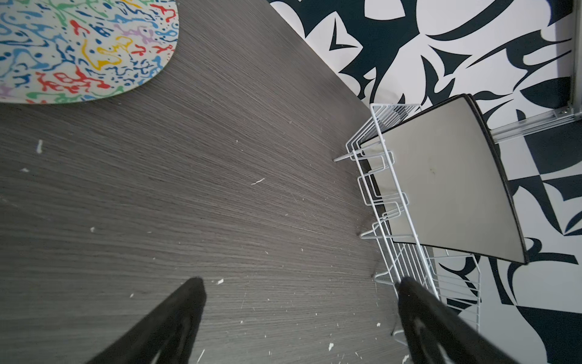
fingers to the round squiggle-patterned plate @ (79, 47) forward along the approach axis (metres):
0.143
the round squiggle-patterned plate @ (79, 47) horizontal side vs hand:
left
